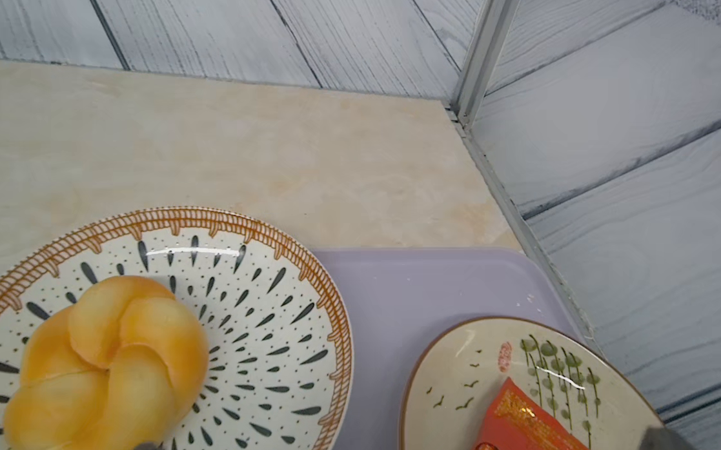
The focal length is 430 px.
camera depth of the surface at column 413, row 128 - 19.5 in
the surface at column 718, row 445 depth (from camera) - 12.2 in
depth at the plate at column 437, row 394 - 10.7 in
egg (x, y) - Not in this picture
